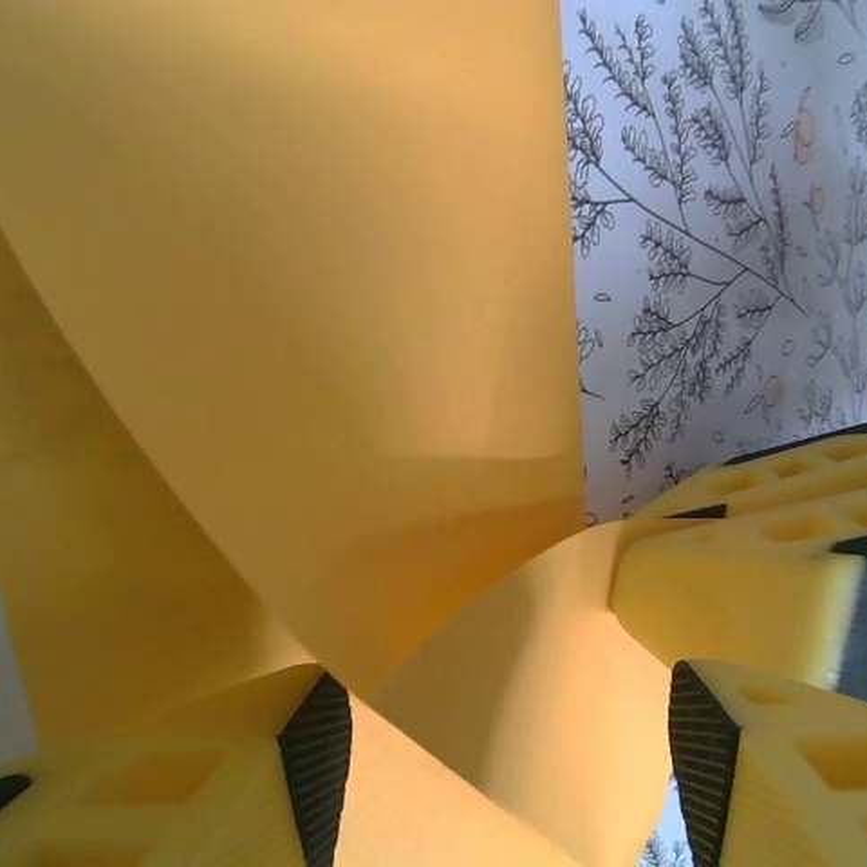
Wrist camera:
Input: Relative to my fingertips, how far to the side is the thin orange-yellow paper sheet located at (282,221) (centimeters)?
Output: 2.9 left
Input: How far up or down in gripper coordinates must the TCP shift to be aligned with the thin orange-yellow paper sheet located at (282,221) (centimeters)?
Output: 5.7 up
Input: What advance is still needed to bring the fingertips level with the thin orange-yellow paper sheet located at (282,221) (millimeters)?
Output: 24
